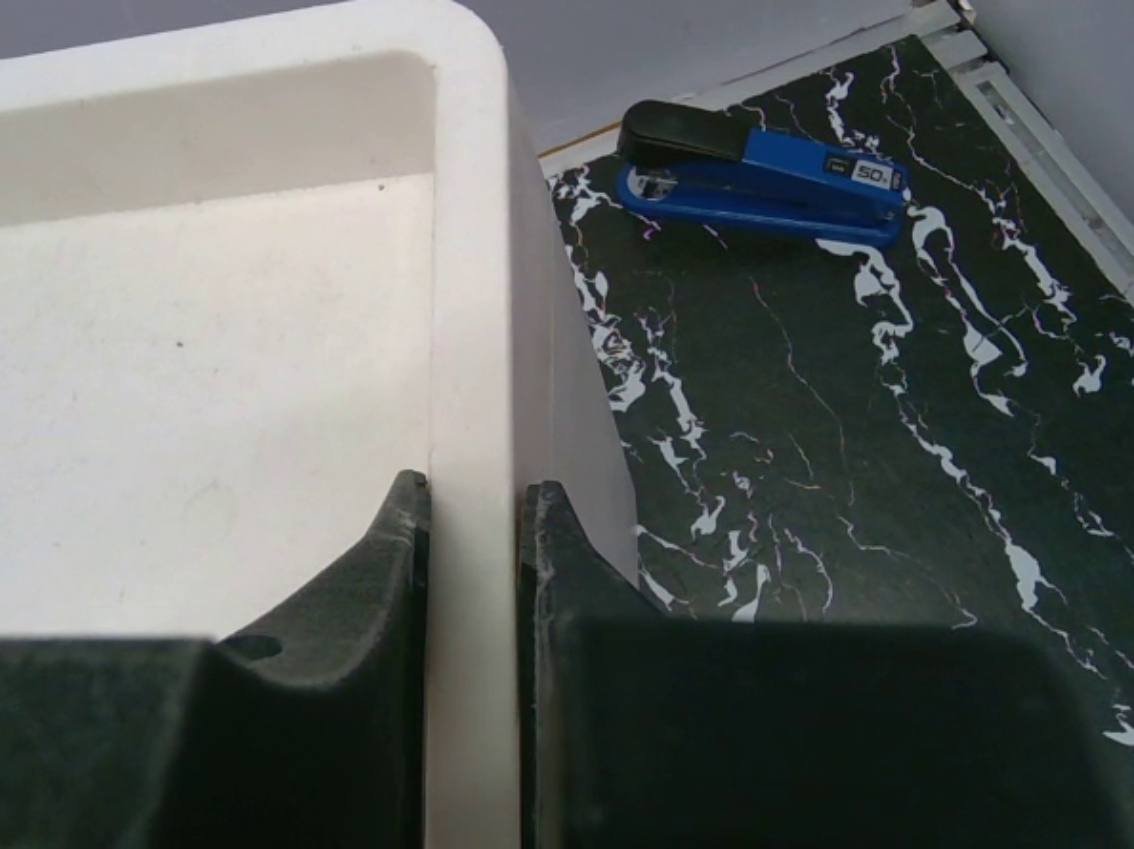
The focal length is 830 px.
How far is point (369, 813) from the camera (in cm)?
6.7
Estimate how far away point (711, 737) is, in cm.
3.2
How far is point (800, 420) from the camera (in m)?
0.409
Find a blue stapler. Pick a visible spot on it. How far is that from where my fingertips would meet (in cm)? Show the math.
Where the fingertips would meet: at (486, 497), depth ~ 14.9 cm
Blue stapler: at (722, 172), depth ~ 43.7 cm
Forward = object depth - fingertip depth = 43.7 - 14.9 = 28.8 cm
Right of the fingertips ~ 10.9 cm
Down from the fingertips ~ -13.8 cm
Total distance = sqrt(forward**2 + right**2 + down**2) = sqrt(28.8**2 + 10.9**2 + (-13.8)**2) = 33.7 cm
